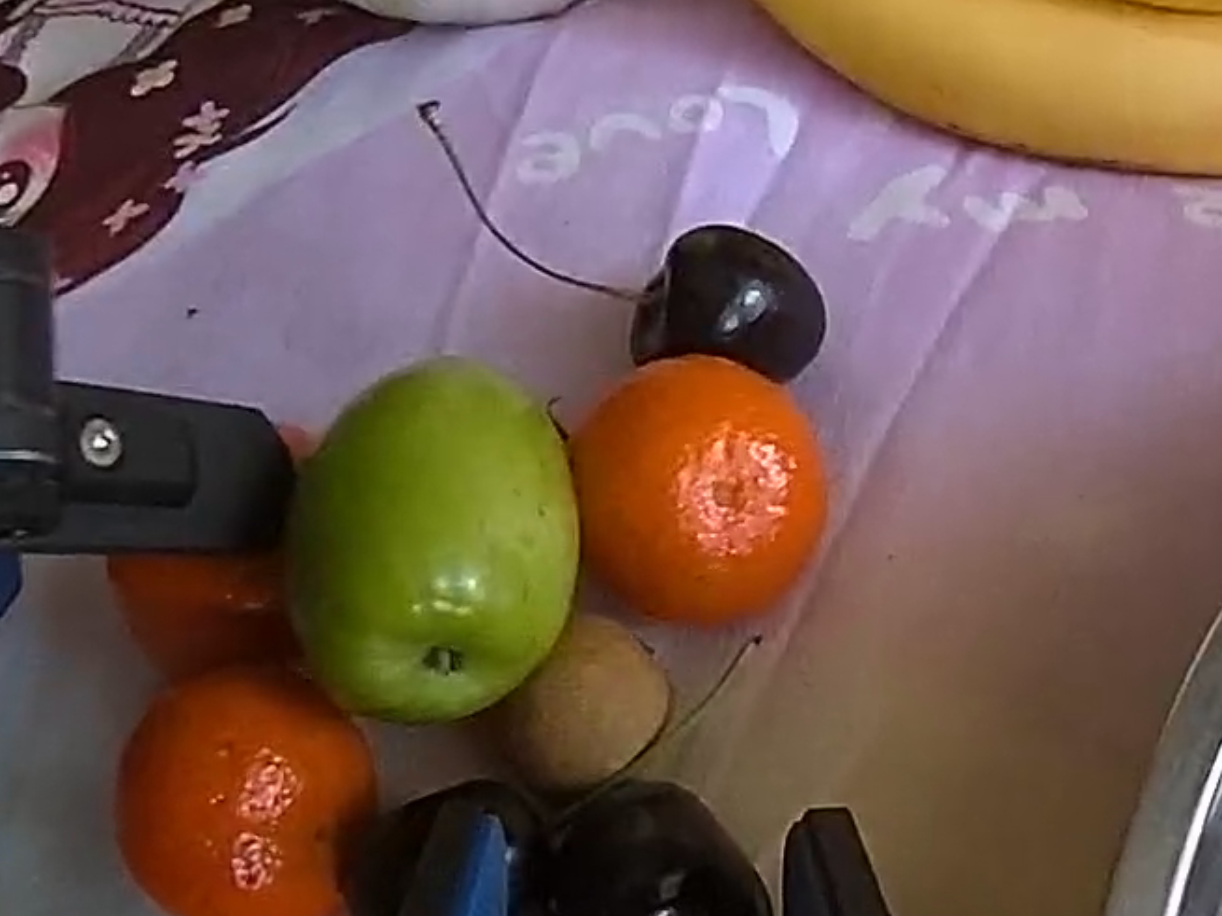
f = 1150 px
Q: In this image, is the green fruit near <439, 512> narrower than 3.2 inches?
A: Yes.
